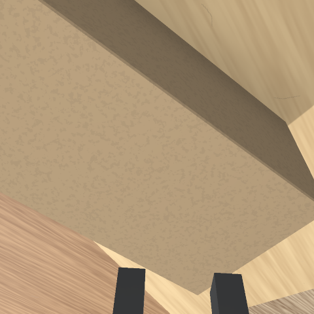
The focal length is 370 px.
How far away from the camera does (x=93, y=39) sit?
13.9 cm

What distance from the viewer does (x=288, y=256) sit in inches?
13.50

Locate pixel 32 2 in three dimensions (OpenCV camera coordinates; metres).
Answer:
(-0.045, -0.056, 0.131)

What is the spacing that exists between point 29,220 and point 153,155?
0.668 ft

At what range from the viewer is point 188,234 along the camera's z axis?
0.20 m

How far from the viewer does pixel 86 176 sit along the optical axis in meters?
0.18

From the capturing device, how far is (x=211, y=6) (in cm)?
21.5

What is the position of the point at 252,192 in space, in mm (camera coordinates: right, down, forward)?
(47, 17, 181)

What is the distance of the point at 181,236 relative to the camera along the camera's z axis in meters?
0.20

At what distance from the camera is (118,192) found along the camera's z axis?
0.18 metres

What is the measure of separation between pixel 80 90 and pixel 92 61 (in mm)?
14

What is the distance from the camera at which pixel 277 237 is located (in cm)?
20.0

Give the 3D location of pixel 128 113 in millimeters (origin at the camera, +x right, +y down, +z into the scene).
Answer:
(-12, -19, 157)

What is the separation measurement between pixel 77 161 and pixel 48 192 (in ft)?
0.09

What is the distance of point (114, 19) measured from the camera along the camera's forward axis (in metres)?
0.17
